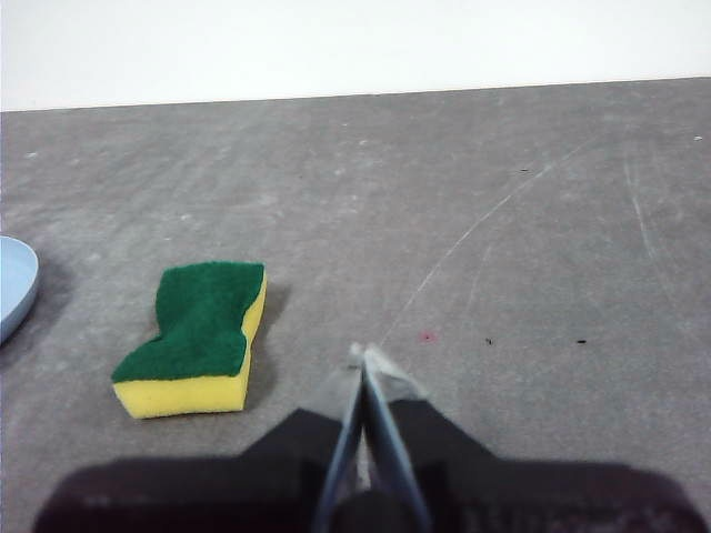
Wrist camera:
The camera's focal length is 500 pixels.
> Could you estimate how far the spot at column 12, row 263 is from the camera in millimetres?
385
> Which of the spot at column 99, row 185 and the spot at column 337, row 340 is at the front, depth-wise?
spot at column 337, row 340
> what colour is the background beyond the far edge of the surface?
white
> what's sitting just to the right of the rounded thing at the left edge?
a sponge
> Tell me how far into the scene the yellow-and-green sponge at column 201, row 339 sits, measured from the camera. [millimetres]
273
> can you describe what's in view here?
a green and yellow sponge sits on a scuffed grey surface, with part of a light blue rounded object poking in at the left edge. the gripper's dark, blurry fingers show at the bottom, and the background is plain white. there are a few scratches and small specks on the surface too.
